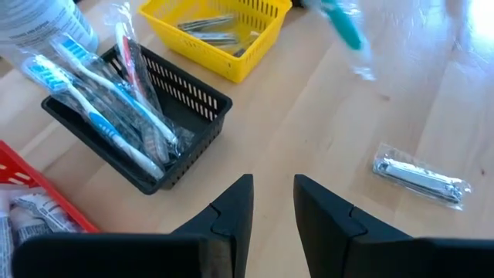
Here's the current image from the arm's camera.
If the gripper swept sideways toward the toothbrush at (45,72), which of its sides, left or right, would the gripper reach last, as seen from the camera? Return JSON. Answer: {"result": "left"}
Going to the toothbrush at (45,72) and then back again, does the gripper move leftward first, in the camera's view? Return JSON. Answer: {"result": "yes"}
